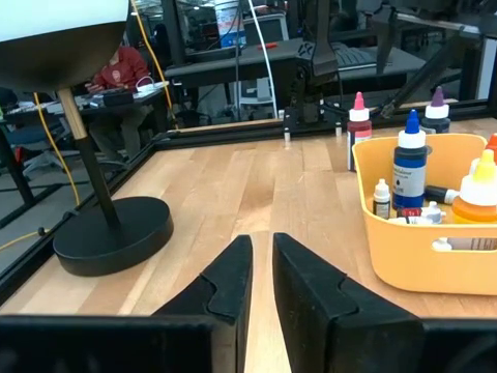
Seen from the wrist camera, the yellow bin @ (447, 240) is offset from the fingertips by 157 millimeters to the right.
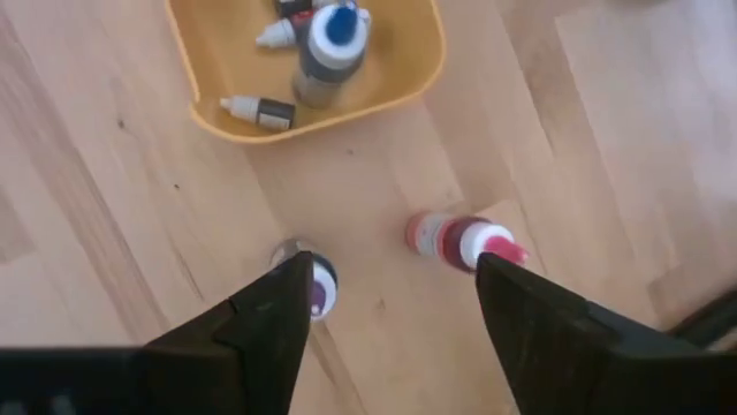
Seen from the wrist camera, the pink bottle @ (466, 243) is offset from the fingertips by 44 millimeters to the right.
